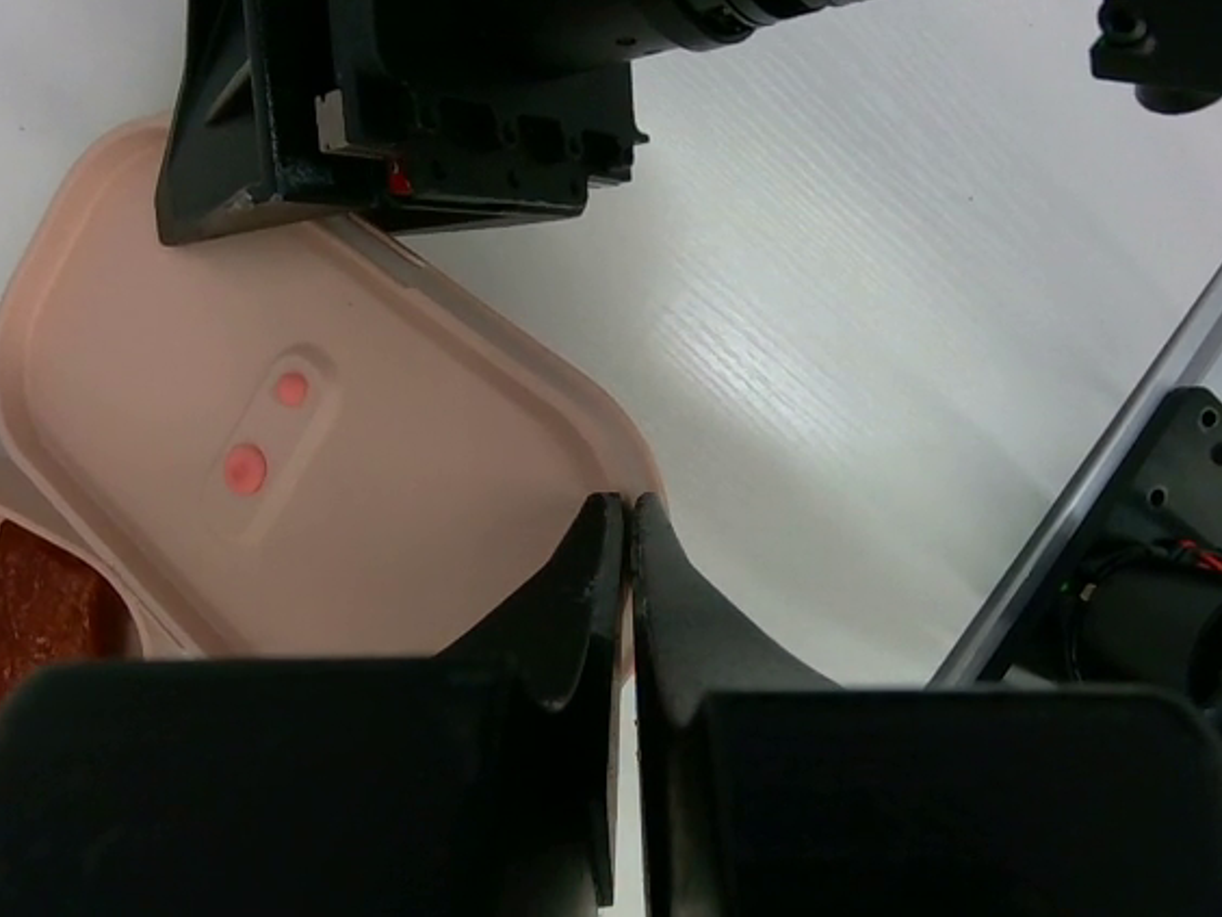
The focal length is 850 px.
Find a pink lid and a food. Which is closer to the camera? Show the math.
Pink lid: at (319, 458), depth ≈ 16.7 cm
Food: at (50, 610), depth ≈ 22.6 cm
Depths: 16.7 < 22.6
Closer: pink lid
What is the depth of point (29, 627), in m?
0.226
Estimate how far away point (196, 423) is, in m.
0.178
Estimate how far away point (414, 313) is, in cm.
16.4
